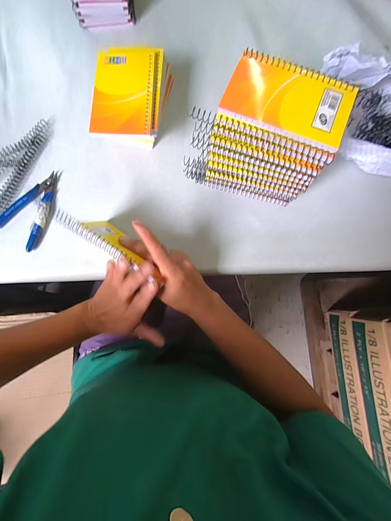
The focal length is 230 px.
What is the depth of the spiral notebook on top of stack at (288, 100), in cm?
24.7
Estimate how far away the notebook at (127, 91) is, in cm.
32.2
